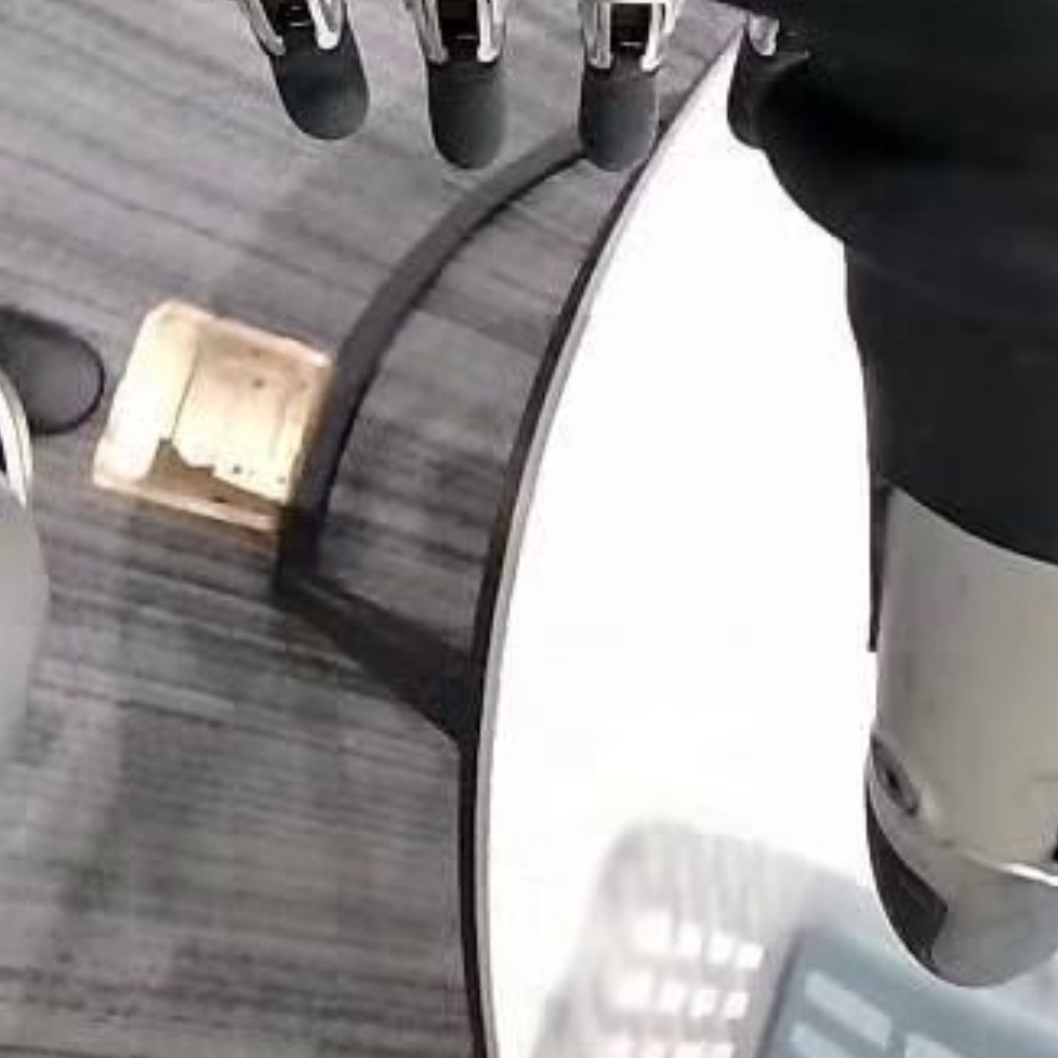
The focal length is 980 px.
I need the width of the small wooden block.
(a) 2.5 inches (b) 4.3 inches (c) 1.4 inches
(b)
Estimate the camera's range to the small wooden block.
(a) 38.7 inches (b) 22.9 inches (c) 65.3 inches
(b)
